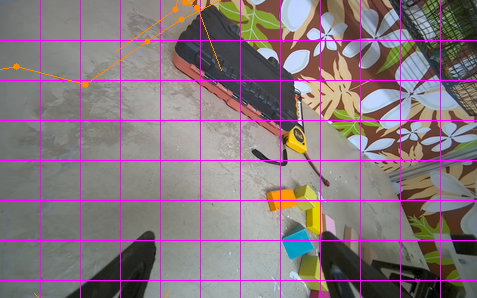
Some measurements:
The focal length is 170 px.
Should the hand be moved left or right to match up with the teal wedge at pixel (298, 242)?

right

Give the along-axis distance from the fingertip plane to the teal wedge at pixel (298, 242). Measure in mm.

108 millimetres

